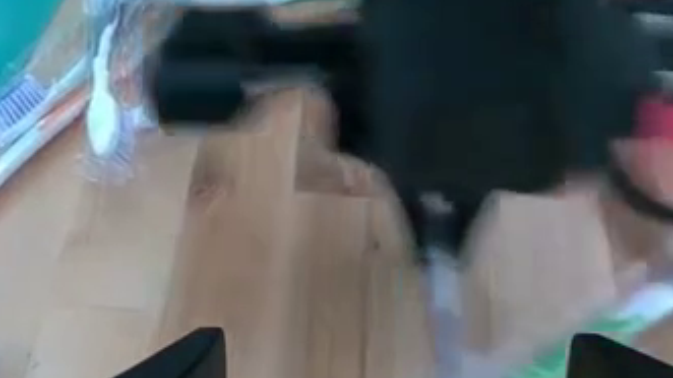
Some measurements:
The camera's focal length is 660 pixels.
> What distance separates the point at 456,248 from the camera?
24.7cm from the camera.
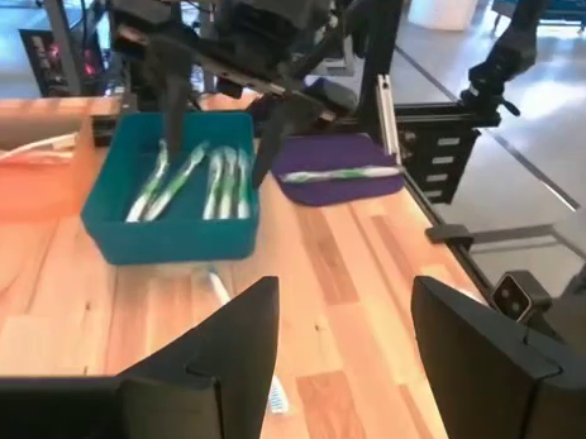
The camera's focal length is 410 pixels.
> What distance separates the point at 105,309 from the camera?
42.3cm from the camera.
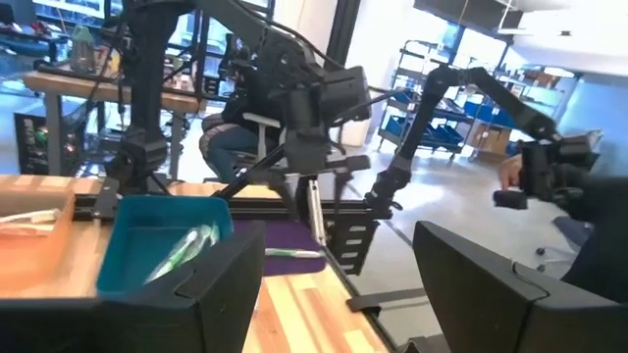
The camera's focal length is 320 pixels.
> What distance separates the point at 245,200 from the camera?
76.2cm from the camera.
